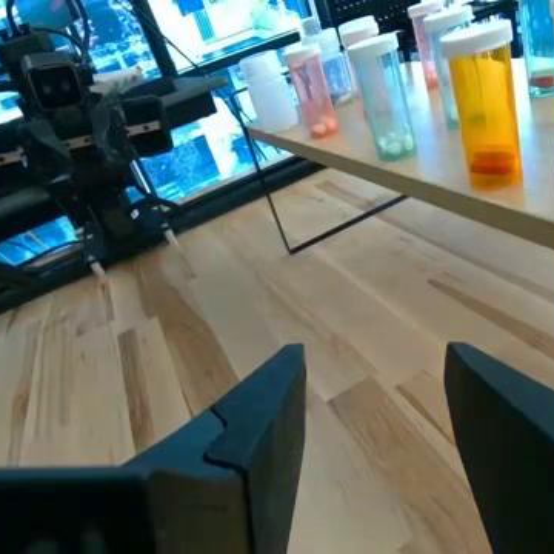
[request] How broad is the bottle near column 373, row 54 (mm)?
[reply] 22 mm.
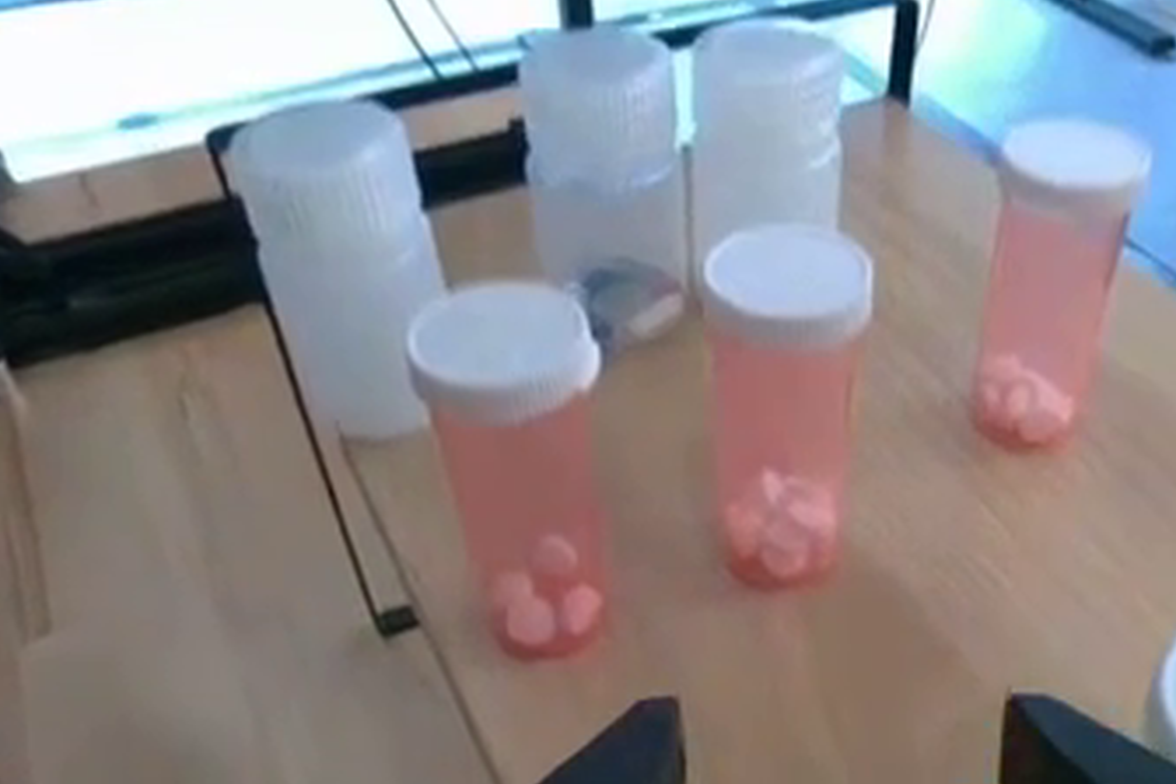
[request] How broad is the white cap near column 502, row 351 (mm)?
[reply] 26 mm.
